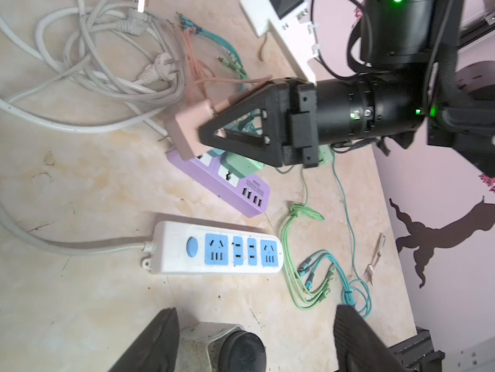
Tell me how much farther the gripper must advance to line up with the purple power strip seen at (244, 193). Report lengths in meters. About 0.266 m, forward only.
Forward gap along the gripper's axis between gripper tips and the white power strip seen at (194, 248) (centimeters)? About 16.9 cm.
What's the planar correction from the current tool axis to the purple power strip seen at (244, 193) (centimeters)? It's 1.1 cm to the left and 10.7 cm down in the gripper's frame.
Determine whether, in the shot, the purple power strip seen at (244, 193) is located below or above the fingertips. In the shot, the purple power strip seen at (244, 193) is above the fingertips.
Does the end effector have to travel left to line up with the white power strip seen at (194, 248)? Yes.
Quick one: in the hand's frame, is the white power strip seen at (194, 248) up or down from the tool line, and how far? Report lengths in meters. The up/down move of the end effector in its own frame that lines it up with the white power strip seen at (194, 248) is 0.117 m down.
